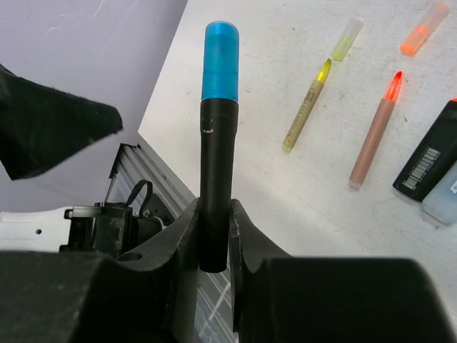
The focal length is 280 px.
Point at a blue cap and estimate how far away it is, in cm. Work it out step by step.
Location: (220, 60)
Edge pixels: (219, 98), (223, 21)
Apparent size = √((223 − 219)² + (98 − 21)²) = 77 px
Physical size ≈ 3.4 cm
Depth = focal length × physical size ÷ apparent size = 280 × 3.4 ÷ 77 = 12.4 cm
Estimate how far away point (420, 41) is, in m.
0.23
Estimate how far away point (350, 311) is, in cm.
3.1
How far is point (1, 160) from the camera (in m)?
0.17
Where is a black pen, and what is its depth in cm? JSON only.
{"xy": [218, 179], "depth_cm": 11.6}
